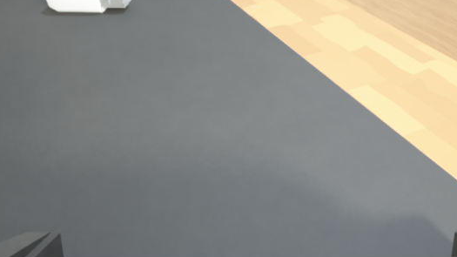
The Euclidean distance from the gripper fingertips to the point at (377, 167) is 0.056 metres.
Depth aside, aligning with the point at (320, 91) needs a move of 0.027 metres to the right and 0.031 metres up.
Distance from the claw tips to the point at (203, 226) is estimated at 0.025 metres.
